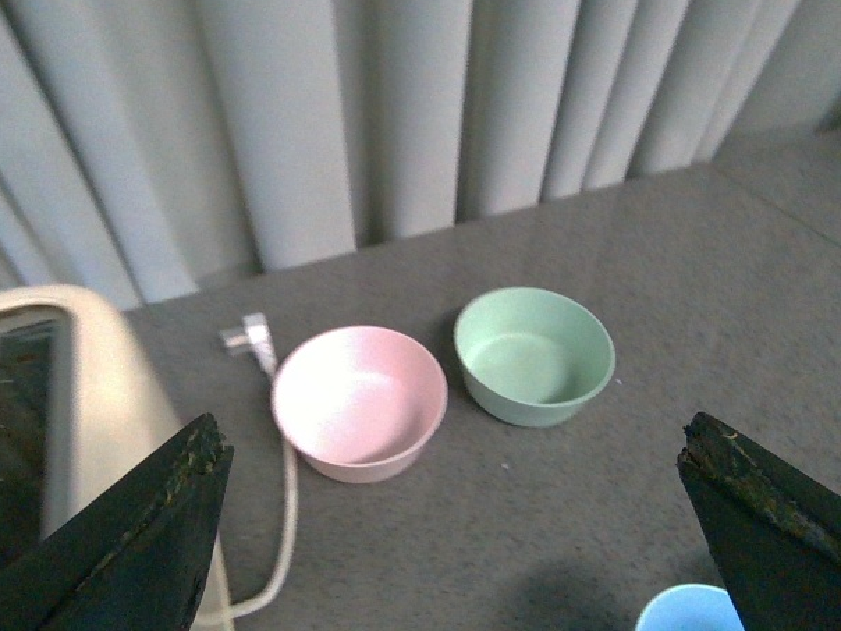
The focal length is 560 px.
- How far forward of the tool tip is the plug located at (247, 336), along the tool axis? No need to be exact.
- Roughly 31 cm
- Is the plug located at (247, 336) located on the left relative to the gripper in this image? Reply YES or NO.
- YES
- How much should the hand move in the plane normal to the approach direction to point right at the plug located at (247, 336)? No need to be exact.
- 13 cm left and 18 cm down
